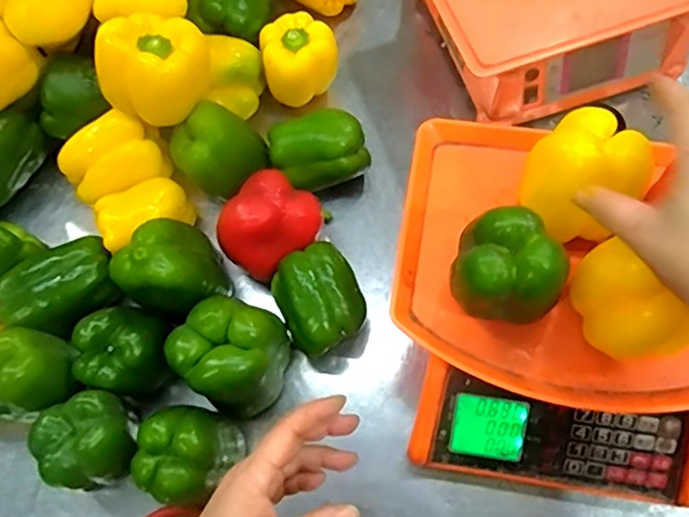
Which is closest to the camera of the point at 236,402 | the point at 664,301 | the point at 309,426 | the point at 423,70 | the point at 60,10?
the point at 664,301

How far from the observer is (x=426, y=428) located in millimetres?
482

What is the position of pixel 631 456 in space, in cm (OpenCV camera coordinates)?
(22.9, 15.7, 45.9)

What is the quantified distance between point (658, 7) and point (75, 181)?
0.59 m

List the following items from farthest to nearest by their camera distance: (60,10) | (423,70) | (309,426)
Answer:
(423,70) → (60,10) → (309,426)

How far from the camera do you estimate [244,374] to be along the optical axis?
0.47 metres

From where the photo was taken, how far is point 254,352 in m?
0.48

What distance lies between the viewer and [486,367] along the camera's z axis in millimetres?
428

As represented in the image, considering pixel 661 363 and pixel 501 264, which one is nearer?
pixel 501 264

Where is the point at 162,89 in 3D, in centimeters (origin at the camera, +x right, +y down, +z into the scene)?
(-16.1, -15.2, 53.5)

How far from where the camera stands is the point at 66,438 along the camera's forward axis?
0.49 m

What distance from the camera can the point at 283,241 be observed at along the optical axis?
0.53 metres

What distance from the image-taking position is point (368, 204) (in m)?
0.62

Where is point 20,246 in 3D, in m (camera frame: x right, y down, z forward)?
(-0.313, -0.013, 0.596)

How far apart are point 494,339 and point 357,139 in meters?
0.26

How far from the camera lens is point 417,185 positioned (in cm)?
48.0

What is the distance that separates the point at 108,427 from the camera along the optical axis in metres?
0.49

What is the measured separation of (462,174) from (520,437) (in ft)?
0.73

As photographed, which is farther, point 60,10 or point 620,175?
point 60,10

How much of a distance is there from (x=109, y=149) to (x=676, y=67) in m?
0.58

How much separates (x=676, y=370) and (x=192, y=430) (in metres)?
0.36

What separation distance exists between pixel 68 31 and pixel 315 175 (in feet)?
0.91

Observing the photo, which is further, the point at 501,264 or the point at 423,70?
the point at 423,70
